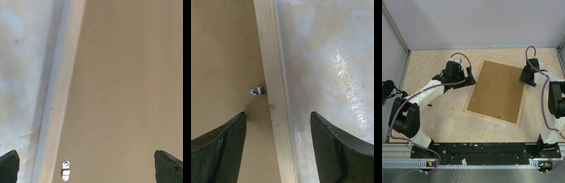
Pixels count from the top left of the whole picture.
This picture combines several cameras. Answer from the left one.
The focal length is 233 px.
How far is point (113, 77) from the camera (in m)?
0.270
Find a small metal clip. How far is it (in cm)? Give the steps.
Position in the image: (65, 171)
Endpoints: (65, 181), (66, 160)
Size in pixels = √((66 − 65)² + (181 − 160)²) = 21 px
Physical size ≈ 2.4 cm
Distance = focal length × physical size ÷ size in pixels = 233 × 2.4 ÷ 21 = 26.6 cm
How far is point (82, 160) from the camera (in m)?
0.274
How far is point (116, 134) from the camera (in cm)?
28.9
